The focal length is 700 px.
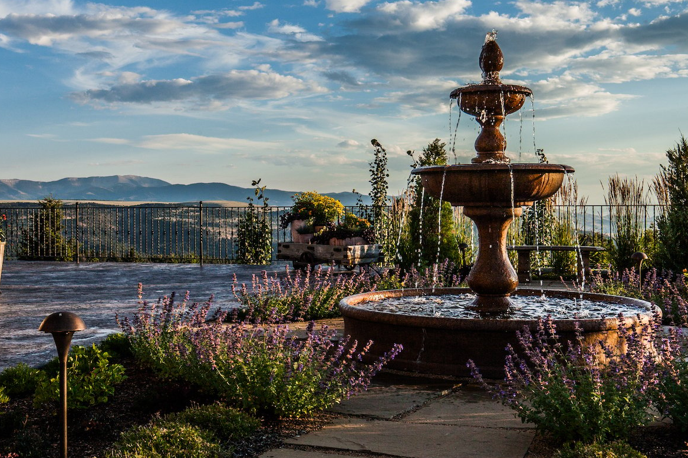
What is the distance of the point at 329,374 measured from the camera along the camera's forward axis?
493 centimetres

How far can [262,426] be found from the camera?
405 centimetres

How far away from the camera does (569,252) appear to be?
12.3 meters

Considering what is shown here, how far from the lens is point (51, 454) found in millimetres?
3542

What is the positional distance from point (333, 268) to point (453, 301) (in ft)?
19.3

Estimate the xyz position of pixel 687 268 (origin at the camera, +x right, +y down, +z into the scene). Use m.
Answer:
(5.08, 0.58, 10.78)

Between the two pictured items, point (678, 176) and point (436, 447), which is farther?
point (678, 176)

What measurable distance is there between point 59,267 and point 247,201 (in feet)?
14.6

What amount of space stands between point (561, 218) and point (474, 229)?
65.5 inches

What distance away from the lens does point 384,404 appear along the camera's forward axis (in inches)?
183

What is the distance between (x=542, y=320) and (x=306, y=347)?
1.51 meters

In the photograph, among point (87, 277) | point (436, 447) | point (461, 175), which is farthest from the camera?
point (87, 277)

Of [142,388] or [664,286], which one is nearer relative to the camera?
[142,388]

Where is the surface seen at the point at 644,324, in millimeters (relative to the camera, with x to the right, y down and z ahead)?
(1819, 575, 4414)

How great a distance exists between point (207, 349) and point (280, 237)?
13.9 meters

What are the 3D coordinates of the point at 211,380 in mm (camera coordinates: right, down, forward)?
(-815, 927, 4326)

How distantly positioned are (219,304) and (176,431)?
210 inches

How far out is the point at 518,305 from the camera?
709cm

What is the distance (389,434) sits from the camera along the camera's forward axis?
4.00 meters

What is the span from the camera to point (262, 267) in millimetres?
15206

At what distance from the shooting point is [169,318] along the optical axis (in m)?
5.29

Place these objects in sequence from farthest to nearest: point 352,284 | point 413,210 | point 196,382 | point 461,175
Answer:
point 413,210
point 352,284
point 461,175
point 196,382

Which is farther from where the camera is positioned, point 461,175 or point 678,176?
point 678,176
